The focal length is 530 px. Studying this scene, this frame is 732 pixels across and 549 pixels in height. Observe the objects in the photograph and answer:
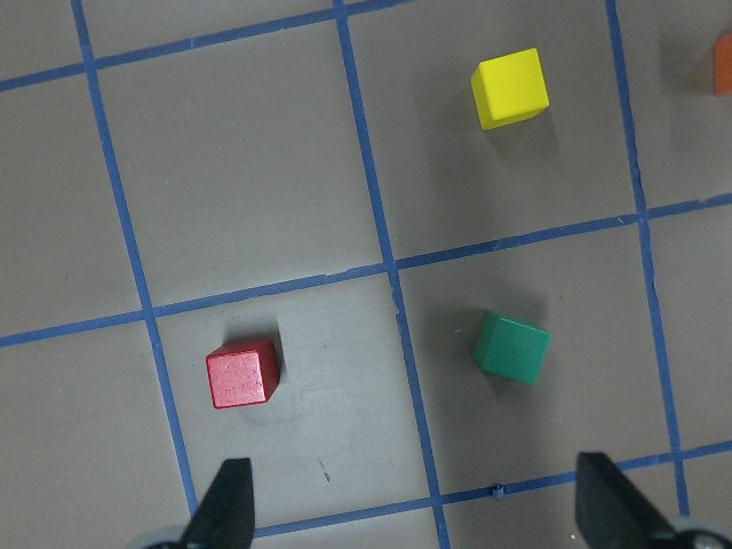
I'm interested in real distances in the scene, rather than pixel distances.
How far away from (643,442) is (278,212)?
419 mm

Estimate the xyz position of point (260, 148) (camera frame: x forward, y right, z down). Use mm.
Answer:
(497, -102, -121)

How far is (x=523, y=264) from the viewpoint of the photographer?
50.4 centimetres

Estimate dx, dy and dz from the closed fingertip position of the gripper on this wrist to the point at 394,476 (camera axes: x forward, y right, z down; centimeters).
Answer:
(36.4, 1.2, 14.0)

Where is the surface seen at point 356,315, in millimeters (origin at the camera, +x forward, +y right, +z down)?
(510, -12, 37)

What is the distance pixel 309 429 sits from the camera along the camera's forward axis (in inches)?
20.52

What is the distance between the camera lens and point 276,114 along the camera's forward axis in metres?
0.494

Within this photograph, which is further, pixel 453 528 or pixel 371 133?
pixel 453 528

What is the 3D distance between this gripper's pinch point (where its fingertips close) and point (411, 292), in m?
0.351

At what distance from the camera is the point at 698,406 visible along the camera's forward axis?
1.688 ft

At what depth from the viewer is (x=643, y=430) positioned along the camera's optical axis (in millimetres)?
517

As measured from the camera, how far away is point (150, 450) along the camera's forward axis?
1.720ft

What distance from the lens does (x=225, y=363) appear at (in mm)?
470

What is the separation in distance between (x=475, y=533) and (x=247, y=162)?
0.425m

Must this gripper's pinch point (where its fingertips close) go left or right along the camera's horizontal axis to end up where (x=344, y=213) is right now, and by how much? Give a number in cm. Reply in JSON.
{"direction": "left", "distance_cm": 3.5}

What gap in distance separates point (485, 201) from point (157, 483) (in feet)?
1.390

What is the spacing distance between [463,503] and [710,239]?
0.348 metres

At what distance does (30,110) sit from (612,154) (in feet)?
1.792

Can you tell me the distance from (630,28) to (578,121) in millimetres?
96

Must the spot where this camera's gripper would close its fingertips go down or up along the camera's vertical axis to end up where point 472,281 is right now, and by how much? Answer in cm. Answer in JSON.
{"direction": "up", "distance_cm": 5.2}

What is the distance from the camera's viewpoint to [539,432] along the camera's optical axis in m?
0.518

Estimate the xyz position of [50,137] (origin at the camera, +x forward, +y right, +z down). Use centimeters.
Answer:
(49.8, -29.9, -13.1)

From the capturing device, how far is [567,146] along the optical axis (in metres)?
0.494
